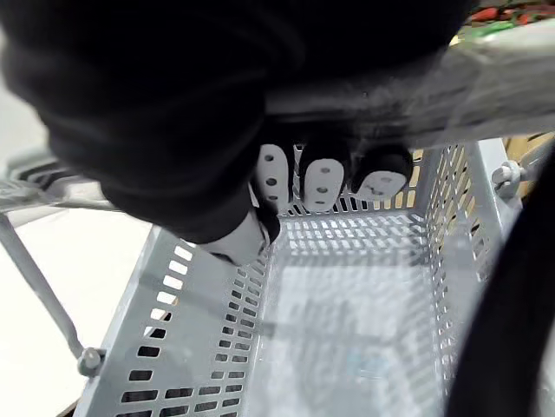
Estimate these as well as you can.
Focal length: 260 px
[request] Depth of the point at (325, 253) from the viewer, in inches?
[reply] Looks like 14.0 inches.
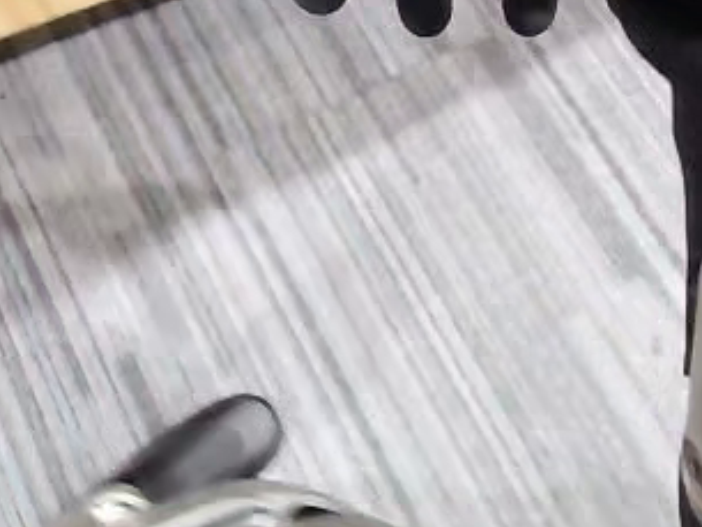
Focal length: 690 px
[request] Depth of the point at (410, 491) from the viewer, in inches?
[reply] Looks like 22.9 inches.
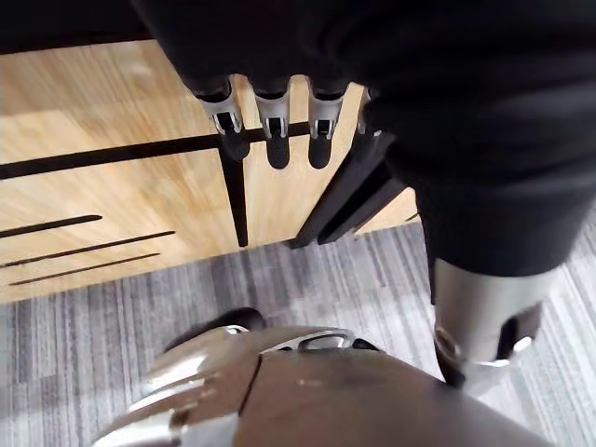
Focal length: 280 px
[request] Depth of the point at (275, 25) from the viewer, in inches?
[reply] Looks like 2.4 inches.
